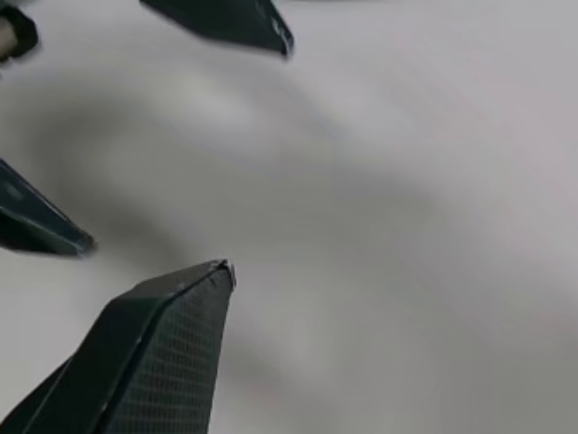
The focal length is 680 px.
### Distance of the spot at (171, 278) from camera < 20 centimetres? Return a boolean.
true

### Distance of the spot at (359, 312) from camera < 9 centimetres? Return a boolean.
false

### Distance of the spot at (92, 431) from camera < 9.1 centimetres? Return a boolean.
true

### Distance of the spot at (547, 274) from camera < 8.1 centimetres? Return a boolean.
false

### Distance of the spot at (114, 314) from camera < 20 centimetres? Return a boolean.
true

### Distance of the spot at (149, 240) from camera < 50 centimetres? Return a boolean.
true

